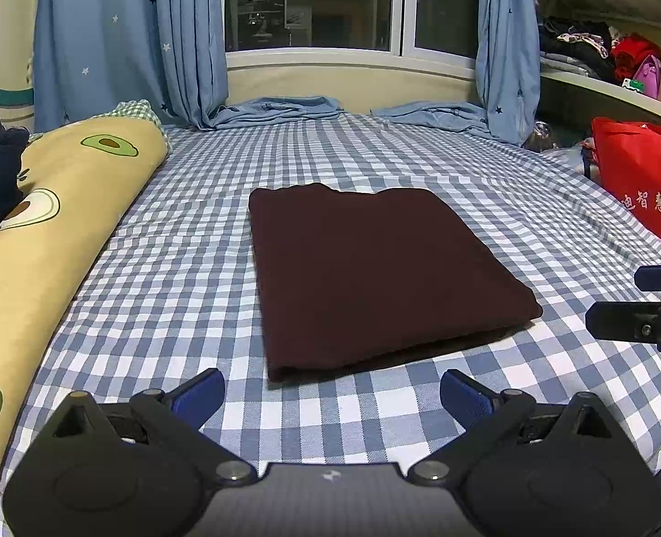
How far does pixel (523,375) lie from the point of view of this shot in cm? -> 27 cm.
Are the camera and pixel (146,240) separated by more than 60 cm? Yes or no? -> No.
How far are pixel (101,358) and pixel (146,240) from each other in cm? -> 24 cm.
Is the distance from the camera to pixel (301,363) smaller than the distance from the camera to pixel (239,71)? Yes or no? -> Yes.
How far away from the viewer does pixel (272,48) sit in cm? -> 126 cm.
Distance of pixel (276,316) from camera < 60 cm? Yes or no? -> Yes.
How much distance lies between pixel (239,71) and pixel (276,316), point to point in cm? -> 132 cm.
